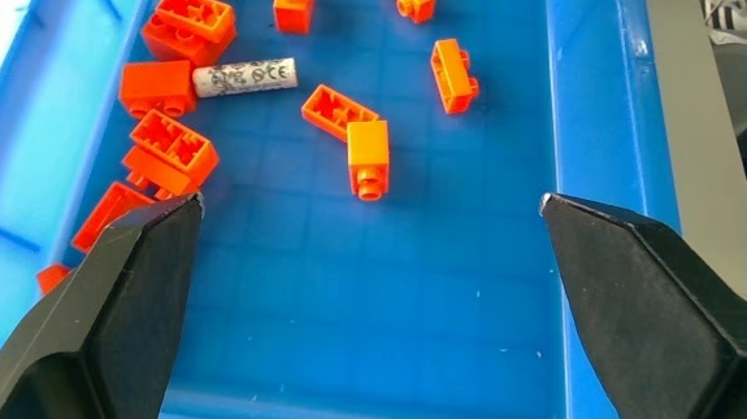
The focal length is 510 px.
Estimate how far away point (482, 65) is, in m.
0.23
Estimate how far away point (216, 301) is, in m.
0.20
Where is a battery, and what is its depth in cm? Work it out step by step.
Pixel: (244, 77)
Edge pixels: (194, 83), (295, 72)
Apparent size = √((295 - 194)² + (83 - 72)²) = 102 px
Actual size ≈ 4.4 cm
Distance = focal length × actual size / apparent size = 510 × 4.4 / 102 = 22.0 cm
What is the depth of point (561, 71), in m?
0.22
